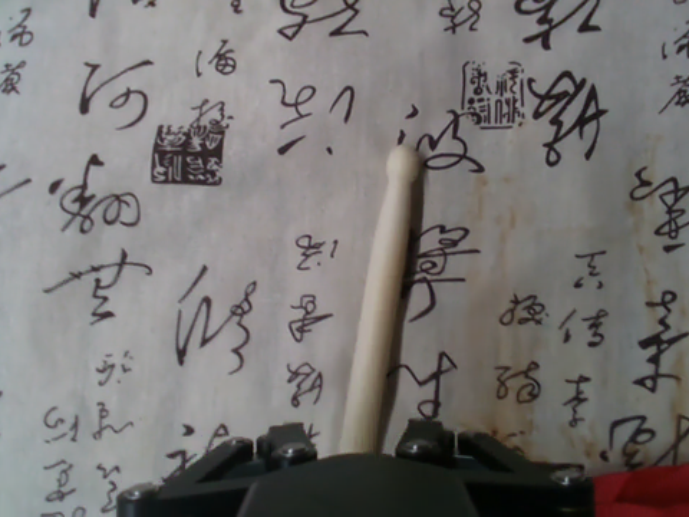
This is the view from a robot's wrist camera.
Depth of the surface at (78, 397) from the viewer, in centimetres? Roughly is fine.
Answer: Roughly 29 cm.
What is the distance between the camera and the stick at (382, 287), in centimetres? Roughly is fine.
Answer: Roughly 28 cm.
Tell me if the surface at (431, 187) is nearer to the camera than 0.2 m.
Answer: No.
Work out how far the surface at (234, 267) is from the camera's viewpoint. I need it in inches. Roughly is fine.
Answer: Roughly 11 in.
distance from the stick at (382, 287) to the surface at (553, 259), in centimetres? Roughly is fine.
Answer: Roughly 8 cm.
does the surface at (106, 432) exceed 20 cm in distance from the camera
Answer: Yes.
